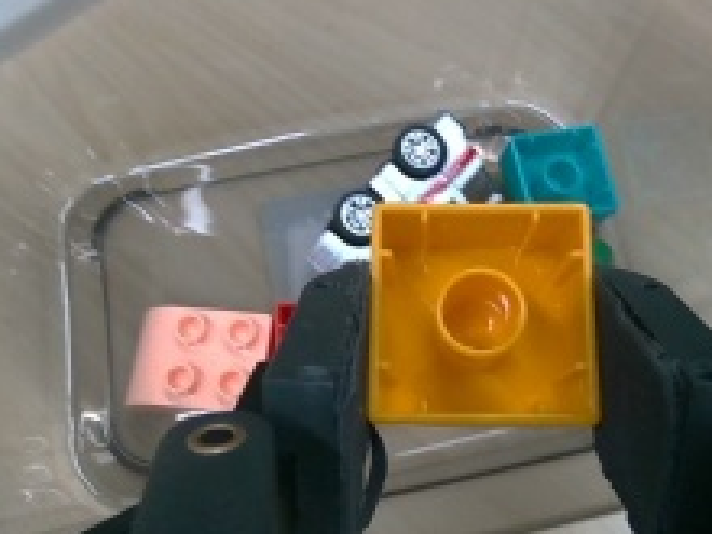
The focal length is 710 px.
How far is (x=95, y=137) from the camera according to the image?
0.281m

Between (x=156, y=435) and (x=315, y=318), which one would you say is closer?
(x=315, y=318)

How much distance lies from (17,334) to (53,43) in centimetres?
12.1

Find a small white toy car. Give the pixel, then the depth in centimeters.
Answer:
(412, 176), 21.5 centimeters

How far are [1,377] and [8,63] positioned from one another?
0.128 m

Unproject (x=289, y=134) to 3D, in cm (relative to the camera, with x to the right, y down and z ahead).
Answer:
(-2.5, -5.1, 27.4)

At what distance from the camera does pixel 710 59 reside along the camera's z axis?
0.274 meters

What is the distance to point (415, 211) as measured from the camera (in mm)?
103

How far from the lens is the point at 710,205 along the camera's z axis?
25.4 centimetres

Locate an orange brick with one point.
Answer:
(480, 312)

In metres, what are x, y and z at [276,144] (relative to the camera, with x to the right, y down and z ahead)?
(-0.029, -0.047, 0.273)

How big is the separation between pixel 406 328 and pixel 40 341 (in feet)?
0.635

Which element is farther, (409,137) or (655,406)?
(409,137)

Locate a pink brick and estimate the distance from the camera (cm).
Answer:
(195, 360), 22.4 cm

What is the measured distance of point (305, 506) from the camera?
0.077m

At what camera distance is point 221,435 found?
7.4 cm

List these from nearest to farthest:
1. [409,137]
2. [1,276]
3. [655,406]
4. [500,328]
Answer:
[655,406]
[500,328]
[409,137]
[1,276]

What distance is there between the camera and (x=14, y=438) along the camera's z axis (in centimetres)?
24.7

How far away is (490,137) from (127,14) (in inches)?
6.19

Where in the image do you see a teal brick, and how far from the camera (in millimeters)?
(561, 173), 237 millimeters

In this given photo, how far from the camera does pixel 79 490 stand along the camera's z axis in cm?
23.9
